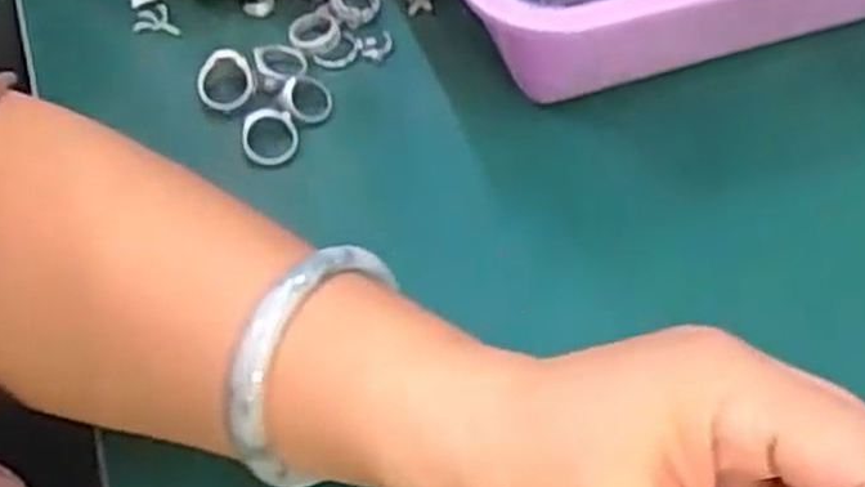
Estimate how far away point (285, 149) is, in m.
0.428
